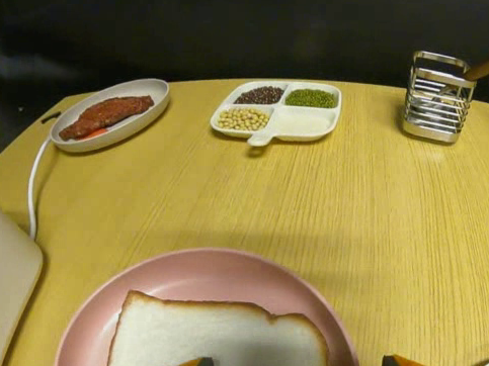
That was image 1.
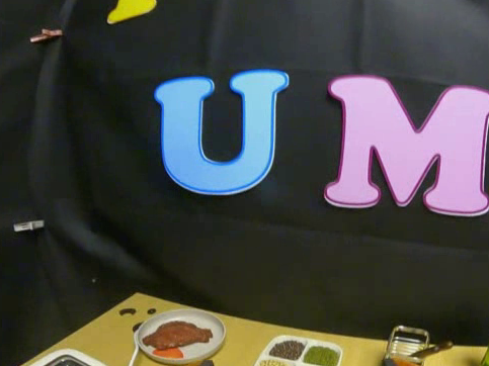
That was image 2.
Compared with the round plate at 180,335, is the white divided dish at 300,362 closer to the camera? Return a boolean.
True

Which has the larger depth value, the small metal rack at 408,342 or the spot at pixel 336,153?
The spot at pixel 336,153 sits farther back.

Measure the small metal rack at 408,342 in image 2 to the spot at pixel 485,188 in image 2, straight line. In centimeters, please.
Around 38.5 centimetres, point to point.

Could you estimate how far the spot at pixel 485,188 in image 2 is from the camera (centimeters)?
Estimated at 53.8 centimetres.

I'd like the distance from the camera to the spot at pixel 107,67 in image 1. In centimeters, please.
About 64.0 centimetres.

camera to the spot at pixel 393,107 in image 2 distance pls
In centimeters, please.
58.8 centimetres.

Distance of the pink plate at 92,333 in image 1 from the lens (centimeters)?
The camera is 20.1 centimetres from the pink plate at 92,333 in image 1.

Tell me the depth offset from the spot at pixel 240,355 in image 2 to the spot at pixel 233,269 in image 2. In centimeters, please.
By about 18.8 centimetres.

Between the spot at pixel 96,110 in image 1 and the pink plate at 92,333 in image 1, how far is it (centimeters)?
My estimate is 42.1 centimetres.

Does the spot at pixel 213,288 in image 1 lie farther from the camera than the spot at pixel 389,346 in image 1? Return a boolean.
True

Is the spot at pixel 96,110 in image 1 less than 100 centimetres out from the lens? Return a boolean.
True

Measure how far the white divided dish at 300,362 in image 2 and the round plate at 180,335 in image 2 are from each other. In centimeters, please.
Estimated: 26.9 centimetres.

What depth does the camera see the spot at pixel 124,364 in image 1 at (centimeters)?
The depth is 15.6 centimetres.

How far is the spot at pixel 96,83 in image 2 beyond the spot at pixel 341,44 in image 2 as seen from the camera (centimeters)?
The spot at pixel 96,83 in image 2 is 24.3 centimetres farther back.

